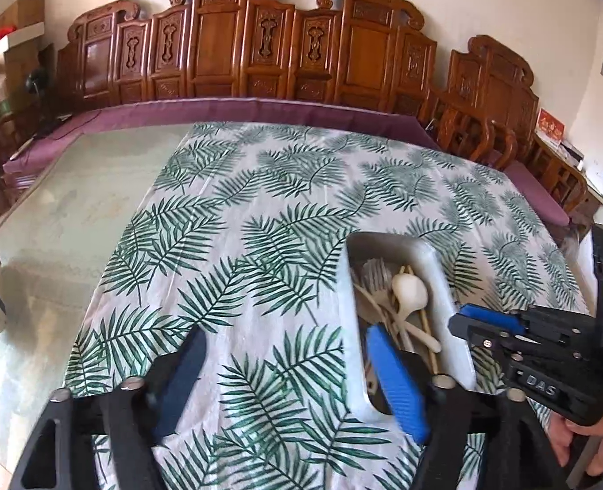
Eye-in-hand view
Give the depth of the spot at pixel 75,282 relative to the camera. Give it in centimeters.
27.3 cm

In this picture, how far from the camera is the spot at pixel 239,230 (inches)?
14.6 in

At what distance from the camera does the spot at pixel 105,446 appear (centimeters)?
15.5 cm

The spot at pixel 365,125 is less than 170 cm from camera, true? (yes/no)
yes

